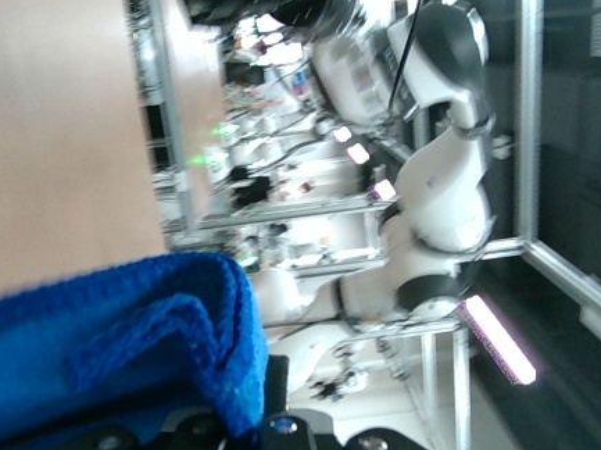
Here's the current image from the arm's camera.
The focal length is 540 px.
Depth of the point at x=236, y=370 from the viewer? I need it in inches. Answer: 5.0 in
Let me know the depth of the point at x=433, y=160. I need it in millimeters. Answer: 644 mm
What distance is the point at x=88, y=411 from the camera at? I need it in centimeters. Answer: 13.7 cm
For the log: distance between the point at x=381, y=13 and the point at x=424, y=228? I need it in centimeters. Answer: 27.3 cm
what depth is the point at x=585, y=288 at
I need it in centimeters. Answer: 139.8 cm
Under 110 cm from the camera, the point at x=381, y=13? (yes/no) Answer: Yes
